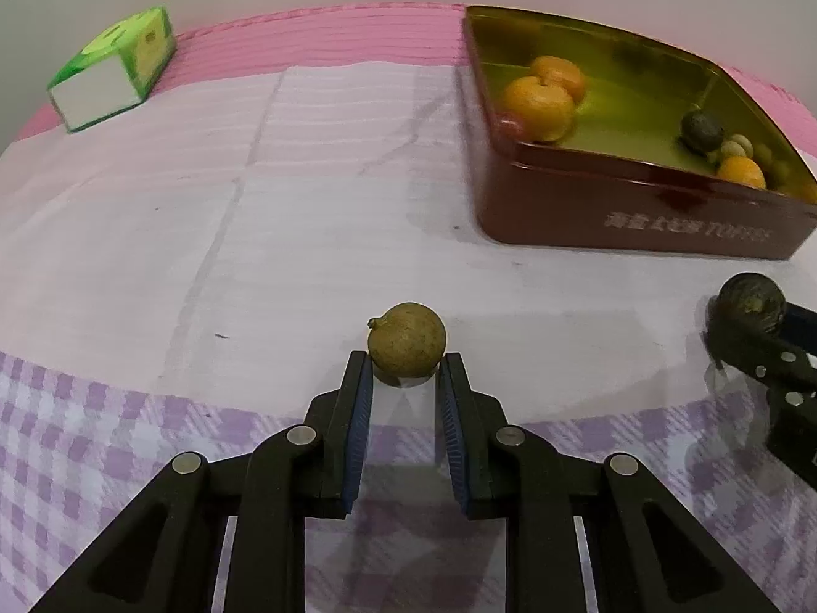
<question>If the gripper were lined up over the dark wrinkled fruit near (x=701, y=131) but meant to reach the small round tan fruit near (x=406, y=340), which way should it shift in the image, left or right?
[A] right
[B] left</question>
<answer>[B] left</answer>
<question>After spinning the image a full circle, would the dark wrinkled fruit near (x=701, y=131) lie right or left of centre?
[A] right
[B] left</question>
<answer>[A] right</answer>
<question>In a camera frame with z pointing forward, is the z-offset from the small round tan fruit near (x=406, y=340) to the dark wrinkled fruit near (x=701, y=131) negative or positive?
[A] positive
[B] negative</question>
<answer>[A] positive</answer>
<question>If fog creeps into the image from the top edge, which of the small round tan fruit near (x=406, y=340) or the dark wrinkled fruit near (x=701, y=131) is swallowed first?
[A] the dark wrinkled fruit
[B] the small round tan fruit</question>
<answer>[A] the dark wrinkled fruit</answer>
